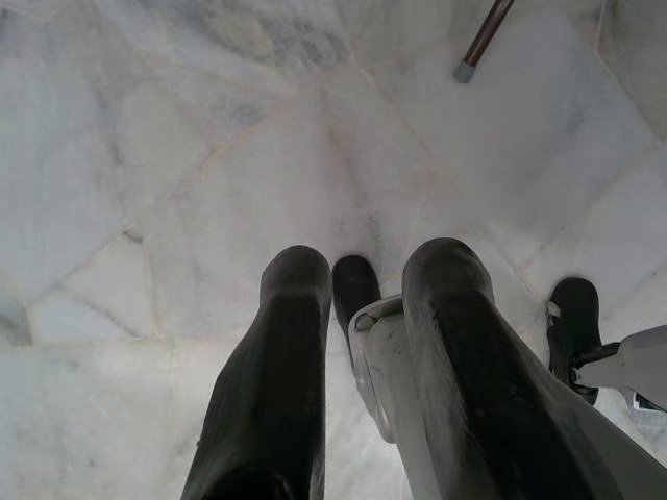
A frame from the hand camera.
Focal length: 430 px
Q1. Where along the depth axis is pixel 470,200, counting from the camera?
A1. 61.6 centimetres

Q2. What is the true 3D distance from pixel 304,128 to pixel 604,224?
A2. 46.1 centimetres

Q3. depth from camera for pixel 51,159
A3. 62.5 centimetres

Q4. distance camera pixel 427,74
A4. 61.5 centimetres

